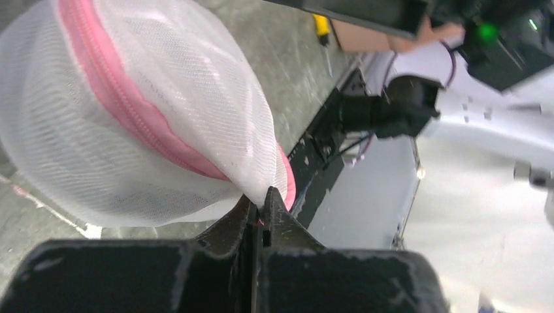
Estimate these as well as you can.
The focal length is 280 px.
**in the picture how much farther away the surface at (413,180) is than the surface at (147,145)**
74.7 centimeters

**Estimate the camera's range to the surface at (133,40).**
13.0 centimeters

**Give the 3D distance separating the surface at (147,145) and the surface at (86,112).**
2.9 centimeters

**How far is the surface at (136,172) from where the picture was taken?**
13.7 centimeters

**How far into the scene is the surface at (202,166), counting from the camera?**
13.9 centimeters

**From the camera, how far is the surface at (183,120)?**
13.1 centimeters

**What's the z-distance of the surface at (86,112) from the camera?**
12.4 centimeters

